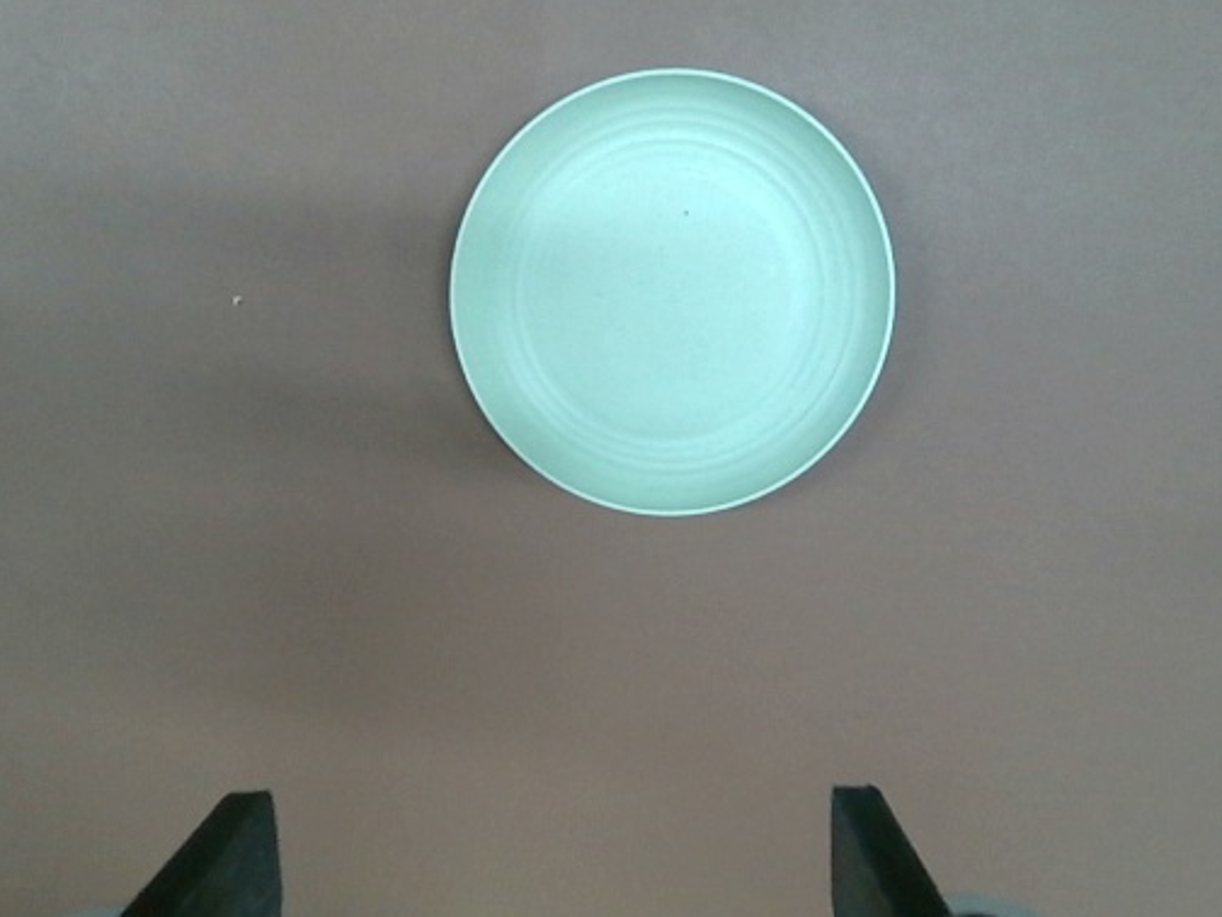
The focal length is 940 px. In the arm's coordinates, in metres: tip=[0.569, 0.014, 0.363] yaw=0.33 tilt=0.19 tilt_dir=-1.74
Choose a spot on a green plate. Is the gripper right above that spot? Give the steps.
Green plate: at (672, 292)
Where the gripper would land: (649, 390)
Error right in the image ≈ 0.012 m
Error up in the image ≈ 0.053 m
Image right, in the arm's axes = (cos(yaw), sin(yaw)) = (cos(0.33), sin(0.33)) = (0.946, 0.324)
Image up, in the arm's axes = (-sin(yaw), cos(yaw)) = (-0.324, 0.946)
Move = error right × image right + error up × image up = 0.012 × (0.946, 0.324) + 0.053 × (-0.324, 0.946) = (-0.006, 0.054) m
New position = tip + move = (0.569, 0.014) + (-0.006, 0.054) = (0.563, 0.068) m
Distance to move = √((-0.006)² + 0.054²) = 0.054 m
Lined up (within 0.02 m)? 0.054 ≥ 0.02, so no
